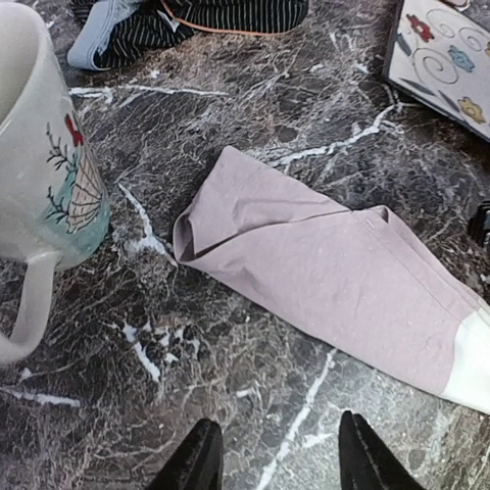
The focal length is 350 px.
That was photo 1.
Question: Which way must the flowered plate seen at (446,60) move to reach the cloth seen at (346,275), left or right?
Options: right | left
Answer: left

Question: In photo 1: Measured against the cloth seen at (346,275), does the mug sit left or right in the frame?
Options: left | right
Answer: left

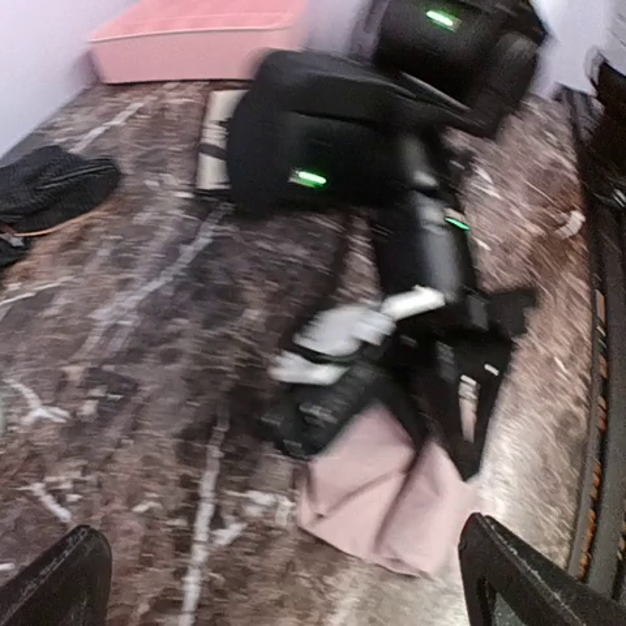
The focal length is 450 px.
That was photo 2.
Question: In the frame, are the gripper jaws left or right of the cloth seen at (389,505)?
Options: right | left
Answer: left

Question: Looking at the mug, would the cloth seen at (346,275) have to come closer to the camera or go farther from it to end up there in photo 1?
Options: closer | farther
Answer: closer

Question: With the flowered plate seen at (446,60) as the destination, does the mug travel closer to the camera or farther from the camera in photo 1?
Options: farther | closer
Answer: farther

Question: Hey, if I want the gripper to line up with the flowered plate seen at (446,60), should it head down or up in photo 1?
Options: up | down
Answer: up

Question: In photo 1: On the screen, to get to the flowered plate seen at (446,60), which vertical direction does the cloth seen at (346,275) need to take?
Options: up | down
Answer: up

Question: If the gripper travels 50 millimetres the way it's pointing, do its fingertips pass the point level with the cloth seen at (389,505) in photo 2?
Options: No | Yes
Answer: No

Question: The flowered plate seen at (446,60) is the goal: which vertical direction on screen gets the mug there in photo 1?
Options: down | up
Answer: up

